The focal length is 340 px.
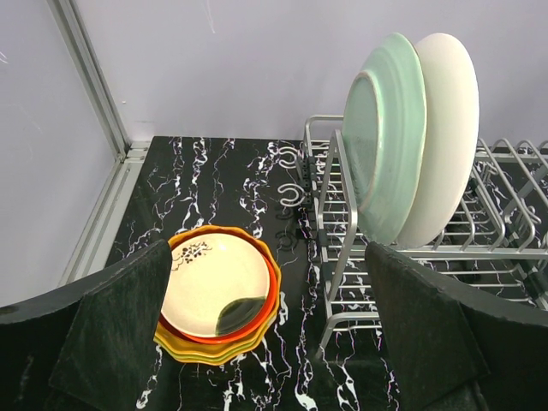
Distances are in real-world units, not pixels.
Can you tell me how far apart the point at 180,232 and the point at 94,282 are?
0.51 metres

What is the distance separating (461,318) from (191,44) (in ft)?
2.09

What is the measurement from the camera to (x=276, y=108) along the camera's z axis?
0.69m

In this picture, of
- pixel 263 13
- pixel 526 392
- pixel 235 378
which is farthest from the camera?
pixel 263 13

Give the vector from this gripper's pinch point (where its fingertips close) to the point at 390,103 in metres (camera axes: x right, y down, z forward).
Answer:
(0.089, -0.100, 0.103)

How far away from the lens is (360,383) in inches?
17.27

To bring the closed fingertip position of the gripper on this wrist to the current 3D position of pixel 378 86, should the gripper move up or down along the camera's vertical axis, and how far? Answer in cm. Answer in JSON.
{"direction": "up", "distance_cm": 11.8}

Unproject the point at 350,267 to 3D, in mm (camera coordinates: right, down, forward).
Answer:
(125, 97, 551)

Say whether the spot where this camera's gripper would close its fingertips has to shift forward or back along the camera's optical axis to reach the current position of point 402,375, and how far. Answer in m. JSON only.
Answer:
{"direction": "back", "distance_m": 0.040}

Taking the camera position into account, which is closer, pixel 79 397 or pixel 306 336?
pixel 79 397

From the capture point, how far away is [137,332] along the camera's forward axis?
0.11 metres

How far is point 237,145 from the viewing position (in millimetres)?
743

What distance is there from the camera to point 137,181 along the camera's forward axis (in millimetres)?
663

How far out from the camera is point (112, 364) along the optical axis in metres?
0.09

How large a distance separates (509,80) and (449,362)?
0.76 metres

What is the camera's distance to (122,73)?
637mm

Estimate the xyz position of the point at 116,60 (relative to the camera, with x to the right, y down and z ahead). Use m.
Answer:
(-0.297, -0.277, 0.617)

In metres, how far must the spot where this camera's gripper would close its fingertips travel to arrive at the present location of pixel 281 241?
0.43

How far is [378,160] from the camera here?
10.35 inches

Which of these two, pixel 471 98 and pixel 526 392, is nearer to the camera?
pixel 526 392

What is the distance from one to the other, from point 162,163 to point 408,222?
561 mm

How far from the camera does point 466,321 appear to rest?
0.07 metres

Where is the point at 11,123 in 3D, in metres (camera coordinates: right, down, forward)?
(-0.357, -0.115, 0.447)

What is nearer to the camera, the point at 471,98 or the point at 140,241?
the point at 471,98

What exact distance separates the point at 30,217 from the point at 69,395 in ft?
1.71

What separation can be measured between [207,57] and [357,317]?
51.2cm

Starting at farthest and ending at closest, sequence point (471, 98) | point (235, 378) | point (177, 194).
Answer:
point (177, 194) > point (235, 378) > point (471, 98)
